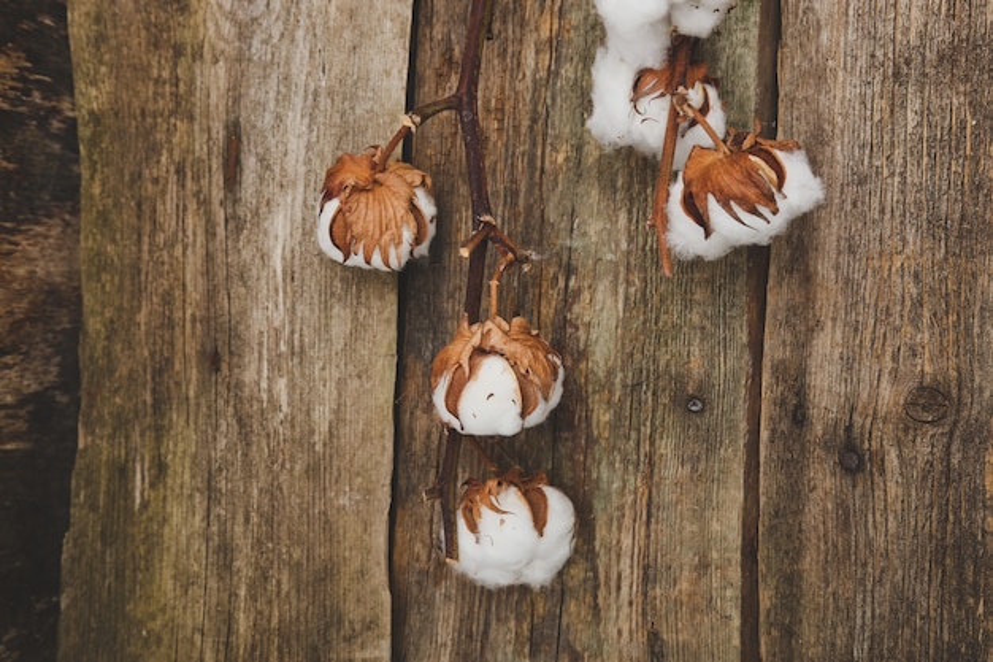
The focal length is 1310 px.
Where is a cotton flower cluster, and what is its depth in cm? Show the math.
Position in the image: (738, 196)
Edges: (667, 232), (808, 162)
Size in the image = √((808 − 667)² + (232 − 162)²) = 157 px
Physical size ≈ 5.4 cm
Distance = focal length × physical size / size in the image = 1310 × 5.4 / 157 = 45.1 cm
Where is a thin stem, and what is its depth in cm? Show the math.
Position in the image: (665, 191)
Edges: (662, 272), (670, 100)
Size in the image = √((670 − 662)² + (272 − 100)²) = 172 px
Physical size ≈ 6.0 cm
Distance = focal length × physical size / size in the image = 1310 × 6.0 / 172 = 45.7 cm
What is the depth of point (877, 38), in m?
0.481
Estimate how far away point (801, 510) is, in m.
0.503
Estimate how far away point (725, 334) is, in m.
0.503
